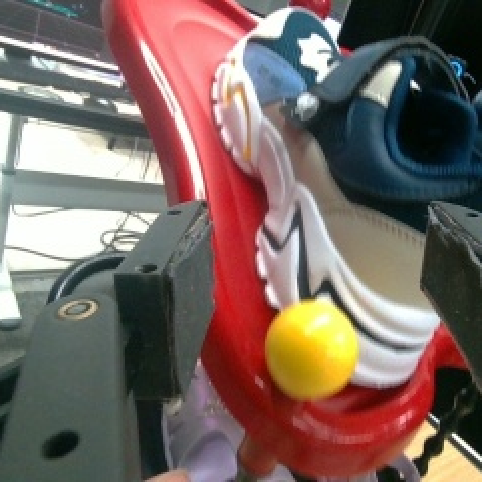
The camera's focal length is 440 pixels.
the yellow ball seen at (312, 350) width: 3.2 cm
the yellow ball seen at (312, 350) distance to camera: 14.5 cm
